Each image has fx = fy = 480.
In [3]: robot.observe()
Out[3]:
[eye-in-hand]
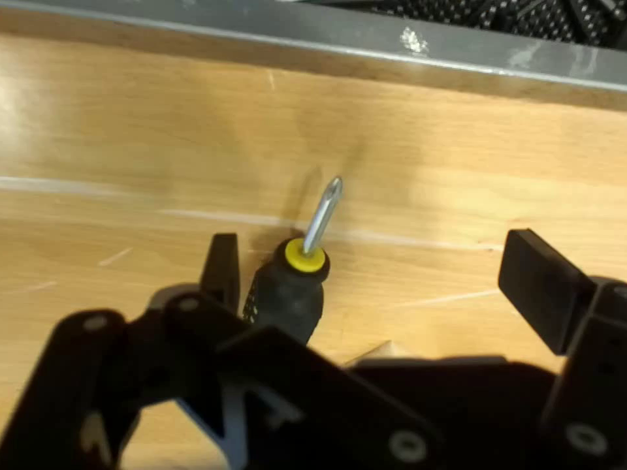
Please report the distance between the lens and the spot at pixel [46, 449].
Looks like 7.1 cm.
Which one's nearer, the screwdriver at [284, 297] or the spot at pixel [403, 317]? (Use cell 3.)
It's the screwdriver at [284, 297].
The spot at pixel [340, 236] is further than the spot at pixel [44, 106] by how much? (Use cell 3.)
It's 4.8 cm deeper.
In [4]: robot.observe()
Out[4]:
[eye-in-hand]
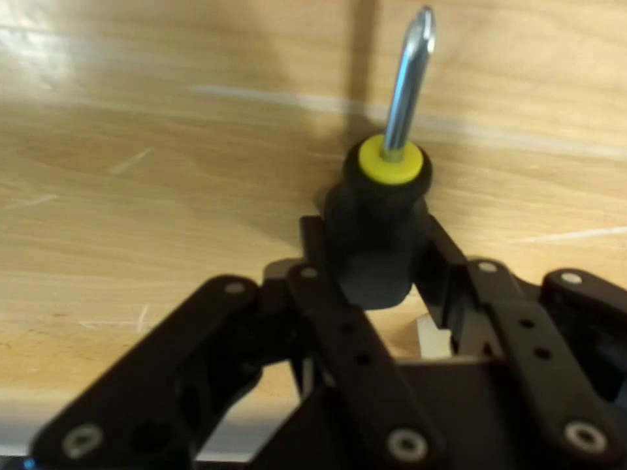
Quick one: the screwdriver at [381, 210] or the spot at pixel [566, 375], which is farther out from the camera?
The farther one is the screwdriver at [381, 210].
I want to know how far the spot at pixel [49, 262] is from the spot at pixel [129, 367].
It's about 14.2 cm.
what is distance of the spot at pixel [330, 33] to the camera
Looks like 12.4 cm.
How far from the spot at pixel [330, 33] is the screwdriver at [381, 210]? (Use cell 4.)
Somewhere around 4.9 cm.
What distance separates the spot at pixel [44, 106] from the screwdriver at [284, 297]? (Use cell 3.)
Best guess: 12.5 cm.
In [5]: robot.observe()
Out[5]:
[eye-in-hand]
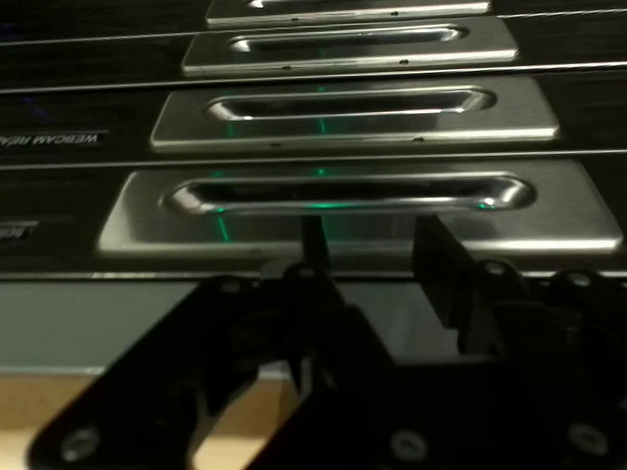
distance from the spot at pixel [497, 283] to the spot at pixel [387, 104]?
Around 14.5 cm, point to point.
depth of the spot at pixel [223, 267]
Depth: 16.7 cm.
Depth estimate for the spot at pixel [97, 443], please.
It's about 7.3 cm away.
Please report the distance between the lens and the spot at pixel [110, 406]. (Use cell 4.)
About 8.0 cm.
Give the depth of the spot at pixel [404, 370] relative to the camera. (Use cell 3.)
Roughly 9.2 cm from the viewpoint.
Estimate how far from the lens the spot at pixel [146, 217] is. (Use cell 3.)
21.8 cm from the camera.
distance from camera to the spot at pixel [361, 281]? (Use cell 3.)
Roughly 25.2 cm.
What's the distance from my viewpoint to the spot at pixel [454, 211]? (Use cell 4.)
Close to 17.8 cm.
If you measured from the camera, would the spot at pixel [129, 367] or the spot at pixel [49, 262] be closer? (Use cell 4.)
The spot at pixel [129, 367] is closer.
